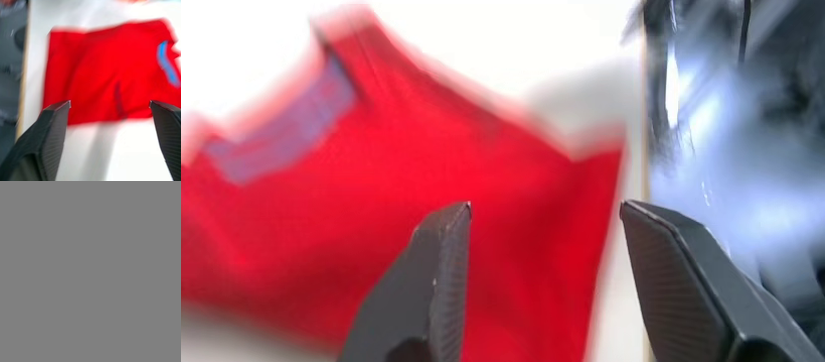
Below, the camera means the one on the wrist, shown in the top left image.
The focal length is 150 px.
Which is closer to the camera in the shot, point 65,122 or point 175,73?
point 65,122

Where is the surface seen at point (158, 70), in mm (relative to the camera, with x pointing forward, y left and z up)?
(196, -94, 28)

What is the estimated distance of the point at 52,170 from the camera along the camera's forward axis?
0.223 ft

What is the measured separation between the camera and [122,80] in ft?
0.594

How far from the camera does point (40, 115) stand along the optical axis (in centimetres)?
7.7

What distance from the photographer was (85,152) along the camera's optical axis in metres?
0.161

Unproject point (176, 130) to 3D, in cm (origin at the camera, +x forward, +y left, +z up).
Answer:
(6.5, -4.0, -1.8)

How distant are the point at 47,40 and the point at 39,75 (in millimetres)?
60

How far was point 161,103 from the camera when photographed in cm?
9.0

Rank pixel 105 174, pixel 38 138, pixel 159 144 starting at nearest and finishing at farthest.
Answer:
pixel 38 138 → pixel 159 144 → pixel 105 174

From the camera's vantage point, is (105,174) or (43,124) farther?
(105,174)

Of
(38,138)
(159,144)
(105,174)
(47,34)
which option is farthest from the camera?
(47,34)

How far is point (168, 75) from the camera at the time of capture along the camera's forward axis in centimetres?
19.2

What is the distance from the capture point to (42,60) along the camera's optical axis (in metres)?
0.211

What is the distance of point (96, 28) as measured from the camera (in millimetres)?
236

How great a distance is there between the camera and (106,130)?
0.167 metres

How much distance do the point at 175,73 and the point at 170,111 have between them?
149mm

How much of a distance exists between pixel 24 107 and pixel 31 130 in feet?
0.421

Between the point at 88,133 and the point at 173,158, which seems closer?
the point at 173,158

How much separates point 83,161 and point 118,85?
9.4 cm

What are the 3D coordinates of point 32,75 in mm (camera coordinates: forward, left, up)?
(201, 76, 20)
